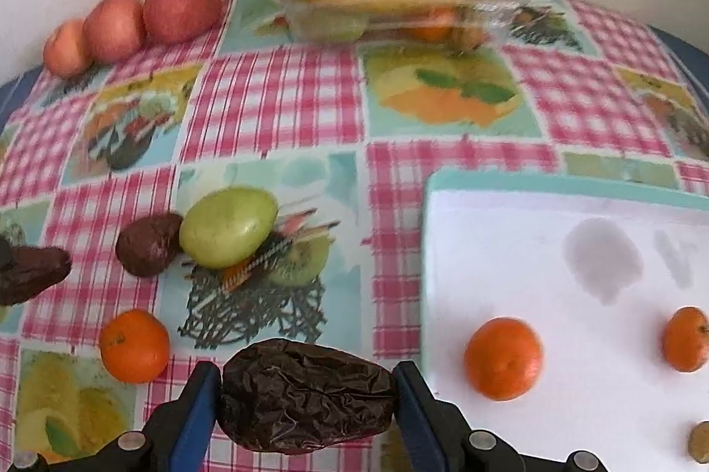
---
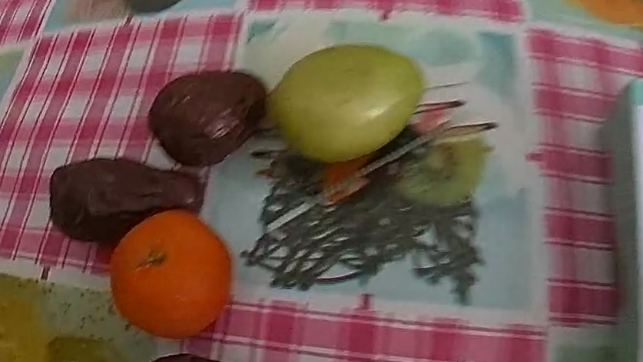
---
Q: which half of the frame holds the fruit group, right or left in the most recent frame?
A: Left
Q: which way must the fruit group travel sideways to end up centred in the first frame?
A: Left
